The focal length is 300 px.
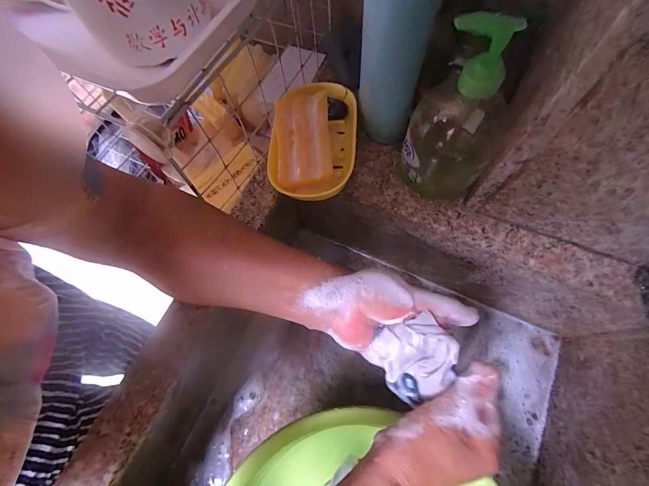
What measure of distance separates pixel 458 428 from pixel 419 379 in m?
0.04

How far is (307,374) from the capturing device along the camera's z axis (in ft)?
1.57

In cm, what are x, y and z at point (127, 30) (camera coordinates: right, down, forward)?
(-14.4, -15.6, 21.9)

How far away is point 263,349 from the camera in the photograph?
0.49 meters

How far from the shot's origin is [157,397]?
0.28 m

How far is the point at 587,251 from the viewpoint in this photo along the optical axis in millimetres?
307

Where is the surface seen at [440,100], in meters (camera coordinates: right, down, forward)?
(0.106, -0.130, 0.273)

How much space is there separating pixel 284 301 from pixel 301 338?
9.75 inches

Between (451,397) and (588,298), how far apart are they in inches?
9.24

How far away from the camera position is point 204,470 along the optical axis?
0.43m

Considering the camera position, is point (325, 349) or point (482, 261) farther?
point (325, 349)

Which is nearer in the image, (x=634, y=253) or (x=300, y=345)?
(x=634, y=253)

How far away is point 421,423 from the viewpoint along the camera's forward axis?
0.23 m

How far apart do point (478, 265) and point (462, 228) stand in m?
0.09

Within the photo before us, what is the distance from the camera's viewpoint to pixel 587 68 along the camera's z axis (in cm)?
17.2

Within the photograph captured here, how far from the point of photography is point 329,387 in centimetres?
47.0

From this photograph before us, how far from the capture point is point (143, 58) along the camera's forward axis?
24.1 centimetres

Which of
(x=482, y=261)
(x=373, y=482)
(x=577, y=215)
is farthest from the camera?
(x=482, y=261)

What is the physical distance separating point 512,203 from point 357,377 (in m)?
0.33

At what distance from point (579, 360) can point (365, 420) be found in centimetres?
32.2

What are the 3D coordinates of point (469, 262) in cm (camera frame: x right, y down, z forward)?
(19.0, 2.5, 39.3)

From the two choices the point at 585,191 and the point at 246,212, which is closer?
the point at 585,191

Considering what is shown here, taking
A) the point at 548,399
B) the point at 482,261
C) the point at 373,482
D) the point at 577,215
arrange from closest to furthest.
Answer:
the point at 373,482, the point at 577,215, the point at 482,261, the point at 548,399
